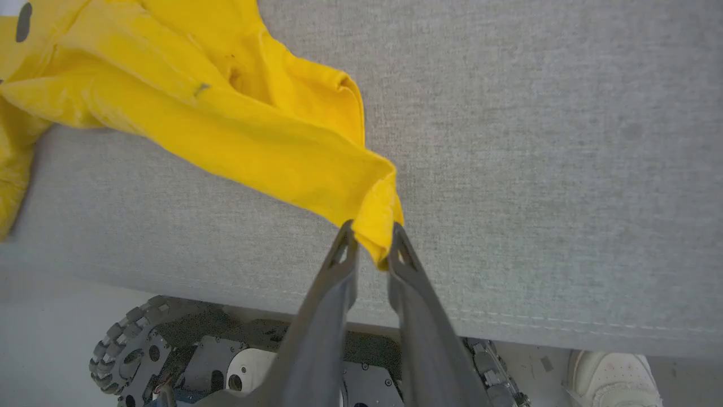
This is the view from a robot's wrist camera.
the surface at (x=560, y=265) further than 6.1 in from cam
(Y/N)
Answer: N
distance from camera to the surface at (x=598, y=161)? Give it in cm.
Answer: 10.4
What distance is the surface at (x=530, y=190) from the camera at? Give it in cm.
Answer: 11.2
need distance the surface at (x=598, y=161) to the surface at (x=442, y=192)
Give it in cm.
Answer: 5.9
